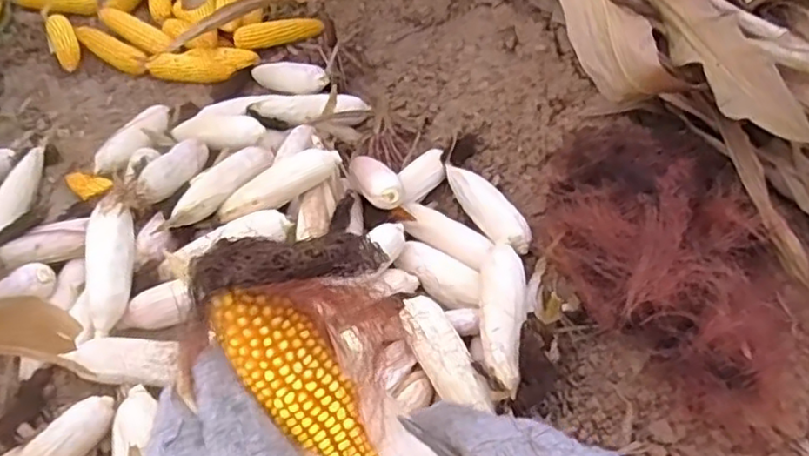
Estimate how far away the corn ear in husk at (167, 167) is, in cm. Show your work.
Edge pixels: (137, 197), (203, 142)
Actual span ≈ 13.7 cm
Span in pixels = √((203 − 137)² + (197 − 142)²) = 86 px
Focal length ≈ 650 px
Distance = focal length × actual span / span in pixels = 650 × 13.7 / 86 = 103.5 cm
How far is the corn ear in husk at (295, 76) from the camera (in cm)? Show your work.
Edge pixels: (252, 78), (329, 78)
Actual span ≈ 14.9 cm
Span in pixels = 329 − 252 = 77 px
Distance = focal length × actual span / span in pixels = 650 × 14.9 / 77 = 125.8 cm
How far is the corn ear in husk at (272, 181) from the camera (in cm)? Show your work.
Edge pixels: (219, 220), (337, 151)
Actual span ≈ 20.6 cm
Span in pixels = √((337 − 219)² + (220 − 151)²) = 137 px
Distance = focal length × actual span / span in pixels = 650 × 20.6 / 137 = 97.7 cm
